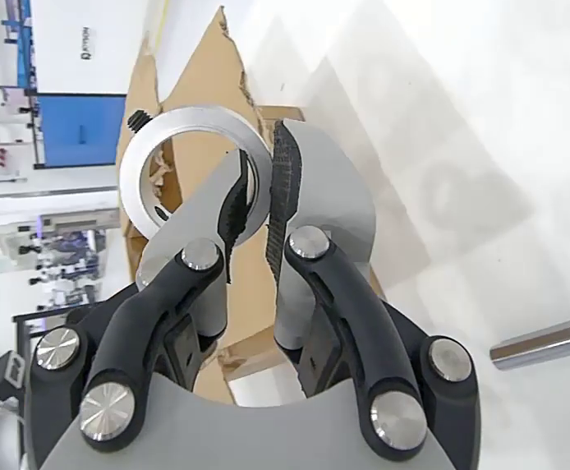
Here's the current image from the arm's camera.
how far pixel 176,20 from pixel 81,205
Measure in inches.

95.9

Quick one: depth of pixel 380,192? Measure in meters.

0.355

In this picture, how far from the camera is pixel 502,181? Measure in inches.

10.1

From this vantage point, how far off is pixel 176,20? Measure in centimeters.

281.5

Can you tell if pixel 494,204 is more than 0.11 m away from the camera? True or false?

True.

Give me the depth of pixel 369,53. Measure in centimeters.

33.4

